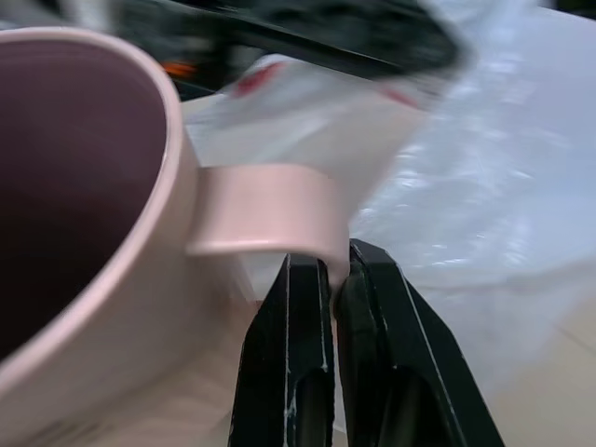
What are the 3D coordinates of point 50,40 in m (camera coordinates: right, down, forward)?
(-0.044, -0.033, 0.066)

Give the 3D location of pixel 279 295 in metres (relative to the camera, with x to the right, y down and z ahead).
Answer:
(-0.002, 0.013, 0.067)

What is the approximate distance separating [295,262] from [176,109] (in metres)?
0.035

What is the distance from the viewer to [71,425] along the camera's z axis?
0.066m

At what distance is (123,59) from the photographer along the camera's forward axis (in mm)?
63

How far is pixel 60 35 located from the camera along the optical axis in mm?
65

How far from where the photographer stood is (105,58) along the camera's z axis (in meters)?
0.065

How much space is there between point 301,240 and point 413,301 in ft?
0.076

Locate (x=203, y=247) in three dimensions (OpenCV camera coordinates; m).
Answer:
(-0.015, 0.004, 0.062)

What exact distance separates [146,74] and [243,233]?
0.031 metres

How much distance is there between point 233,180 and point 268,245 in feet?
0.048

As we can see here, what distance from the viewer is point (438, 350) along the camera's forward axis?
0.060m

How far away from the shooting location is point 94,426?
7.1 cm

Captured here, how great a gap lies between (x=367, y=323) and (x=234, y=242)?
27 millimetres

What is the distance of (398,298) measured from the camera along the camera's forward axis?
0.066 meters

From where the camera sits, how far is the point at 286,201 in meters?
0.069

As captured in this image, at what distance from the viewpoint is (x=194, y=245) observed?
6.2cm
